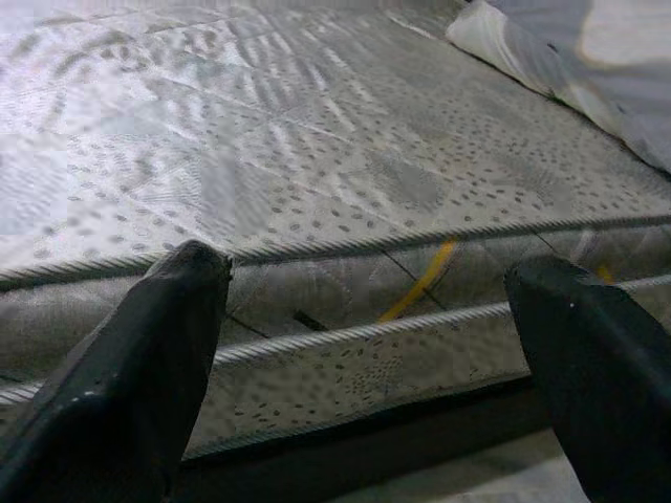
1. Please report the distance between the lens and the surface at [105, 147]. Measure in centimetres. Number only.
35.7
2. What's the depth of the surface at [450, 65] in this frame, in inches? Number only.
27.8
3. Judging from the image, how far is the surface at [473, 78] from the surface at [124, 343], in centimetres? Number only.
71.6
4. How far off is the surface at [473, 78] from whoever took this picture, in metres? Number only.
0.671
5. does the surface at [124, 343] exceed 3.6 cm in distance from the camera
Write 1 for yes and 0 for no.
1
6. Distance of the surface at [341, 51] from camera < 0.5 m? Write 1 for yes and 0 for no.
0
